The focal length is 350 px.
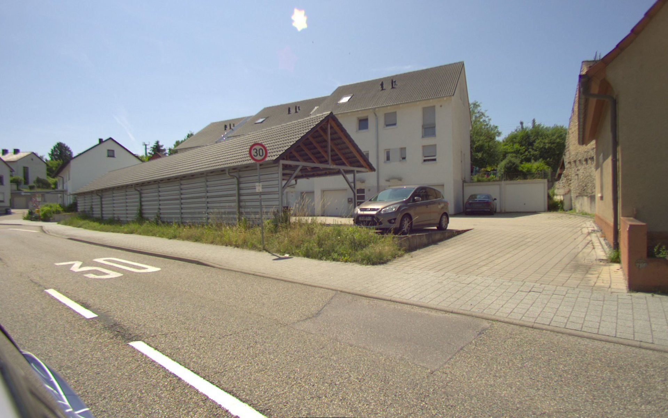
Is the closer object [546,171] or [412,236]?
[412,236]

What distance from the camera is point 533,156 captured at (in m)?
74.3

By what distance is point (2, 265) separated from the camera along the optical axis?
1005 cm

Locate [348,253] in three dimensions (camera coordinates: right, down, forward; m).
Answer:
(0.51, 1.13, 8.81)

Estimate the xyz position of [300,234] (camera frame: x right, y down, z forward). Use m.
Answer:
(-0.85, 0.78, 10.34)

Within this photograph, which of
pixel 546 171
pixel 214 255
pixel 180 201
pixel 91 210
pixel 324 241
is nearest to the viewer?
pixel 324 241

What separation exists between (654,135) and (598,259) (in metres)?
2.63

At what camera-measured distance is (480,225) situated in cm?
1491

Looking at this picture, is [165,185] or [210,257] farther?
[165,185]

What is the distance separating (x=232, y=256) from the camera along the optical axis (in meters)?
9.89

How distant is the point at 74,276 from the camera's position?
8.18 m

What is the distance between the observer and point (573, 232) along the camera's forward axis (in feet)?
39.0

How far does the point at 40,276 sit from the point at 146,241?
22.3ft

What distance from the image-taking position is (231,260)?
31.0 feet

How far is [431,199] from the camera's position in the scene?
1185 cm

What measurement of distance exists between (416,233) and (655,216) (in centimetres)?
529

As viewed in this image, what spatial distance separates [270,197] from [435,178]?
612 inches

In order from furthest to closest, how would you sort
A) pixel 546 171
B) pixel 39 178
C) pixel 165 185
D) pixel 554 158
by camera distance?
pixel 39 178 → pixel 554 158 → pixel 546 171 → pixel 165 185

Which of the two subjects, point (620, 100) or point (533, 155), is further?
point (533, 155)

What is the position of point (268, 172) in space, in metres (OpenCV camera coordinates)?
(-2.28, -1.30, 13.19)

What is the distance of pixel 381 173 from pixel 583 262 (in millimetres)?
19950

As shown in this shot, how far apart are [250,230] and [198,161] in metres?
7.89

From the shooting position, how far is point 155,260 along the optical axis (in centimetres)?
1034
